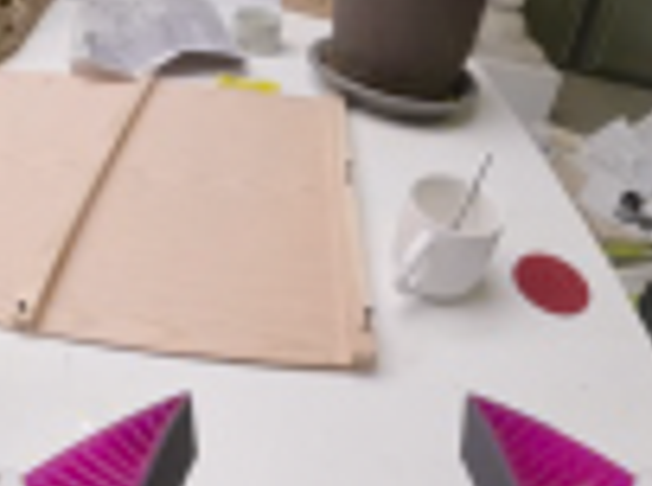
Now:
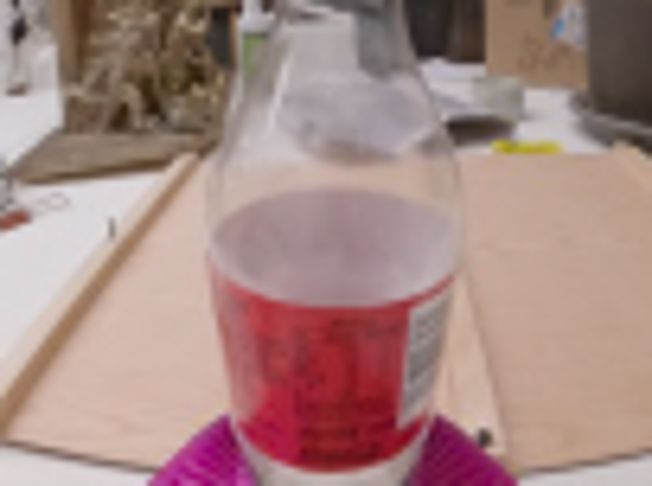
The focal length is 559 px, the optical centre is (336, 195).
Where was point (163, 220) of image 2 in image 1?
out of view
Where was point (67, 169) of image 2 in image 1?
out of view
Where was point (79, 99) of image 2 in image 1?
out of view
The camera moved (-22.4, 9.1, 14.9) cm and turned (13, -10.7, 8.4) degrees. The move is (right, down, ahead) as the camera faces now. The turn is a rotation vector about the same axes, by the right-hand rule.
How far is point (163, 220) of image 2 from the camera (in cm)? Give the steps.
Match in image 1: out of view, so can't triangulate
Depth by eye ≈ 52.4 cm
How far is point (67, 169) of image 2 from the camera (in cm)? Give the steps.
Match in image 1: out of view, so can't triangulate
Depth by eye ≈ 64.3 cm
